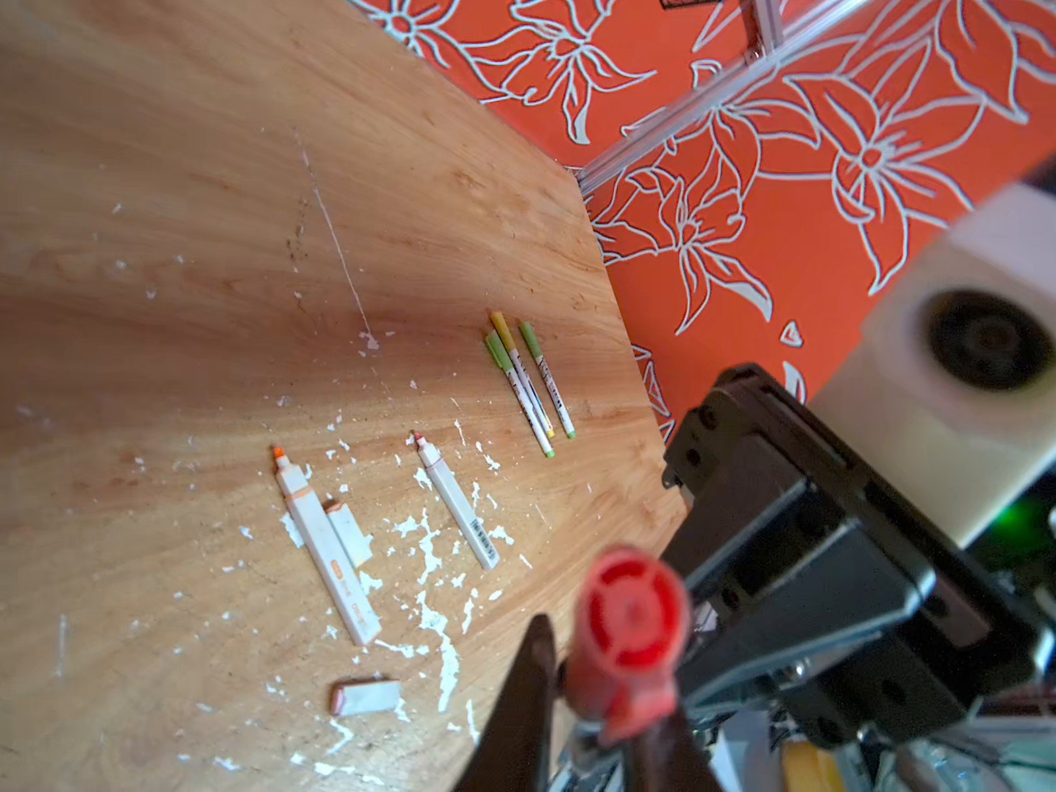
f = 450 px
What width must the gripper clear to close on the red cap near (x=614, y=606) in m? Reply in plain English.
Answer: From the image, the width of the red cap near (x=614, y=606) is estimated at 0.017 meters.
